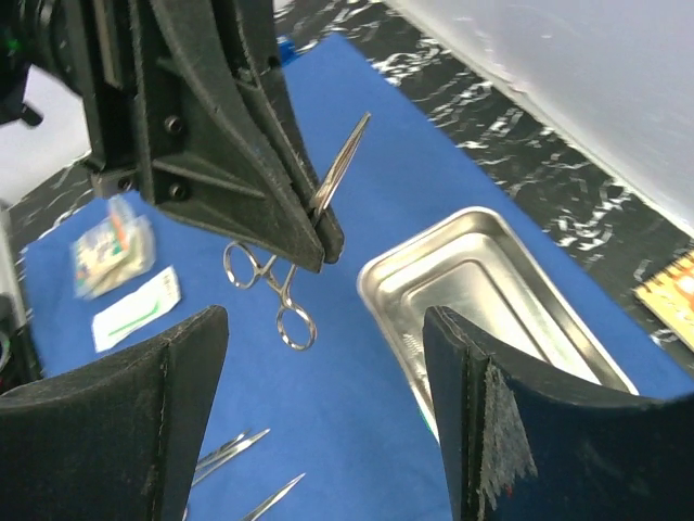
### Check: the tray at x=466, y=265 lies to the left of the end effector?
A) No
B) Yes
A) No

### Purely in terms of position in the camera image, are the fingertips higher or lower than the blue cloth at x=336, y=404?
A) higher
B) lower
A) higher

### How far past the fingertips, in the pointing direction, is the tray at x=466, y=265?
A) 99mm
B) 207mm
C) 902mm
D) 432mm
B) 207mm

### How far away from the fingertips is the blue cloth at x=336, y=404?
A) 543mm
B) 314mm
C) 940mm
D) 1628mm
B) 314mm

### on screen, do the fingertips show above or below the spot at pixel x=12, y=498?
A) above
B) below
A) above

